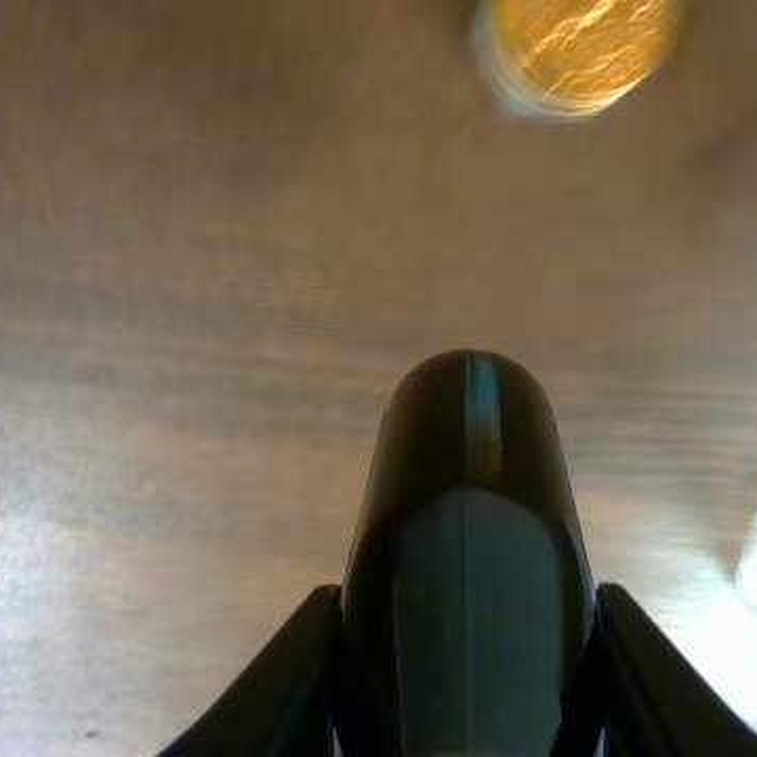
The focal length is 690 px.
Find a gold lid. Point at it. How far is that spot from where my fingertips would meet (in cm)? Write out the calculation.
Where the fingertips would meet: pixel (471, 622), depth ≈ 9.5 cm
Gold lid: pixel (585, 45), depth ≈ 14.5 cm
Ahead = object depth - fingertip depth = 14.5 - 9.5 = 5.0 cm
Right of the fingertips ≈ 2.4 cm
Down from the fingertips ≈ -10.5 cm
Straight-line distance = √(ahead² + right² + down²) = √(5.0² + 2.4² + (-10.5)²) = 11.9 cm
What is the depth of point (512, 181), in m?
0.204
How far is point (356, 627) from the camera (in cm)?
7.8
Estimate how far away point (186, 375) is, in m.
0.222
